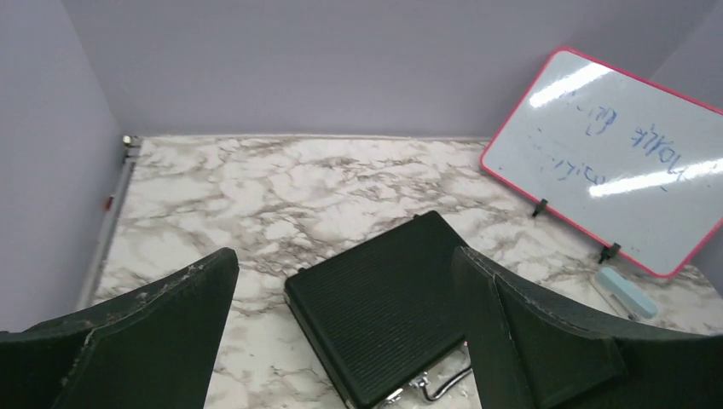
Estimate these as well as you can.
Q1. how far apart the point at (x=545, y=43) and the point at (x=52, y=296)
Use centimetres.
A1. around 95.8 cm

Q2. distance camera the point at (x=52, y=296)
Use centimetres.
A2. around 49.4 cm

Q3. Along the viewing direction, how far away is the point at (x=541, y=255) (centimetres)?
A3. around 71.1 cm

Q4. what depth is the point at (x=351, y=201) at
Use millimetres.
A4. around 722 mm

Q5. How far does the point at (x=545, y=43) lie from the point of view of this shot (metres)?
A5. around 0.757 m

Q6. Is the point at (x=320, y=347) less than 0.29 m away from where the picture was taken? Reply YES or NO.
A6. NO

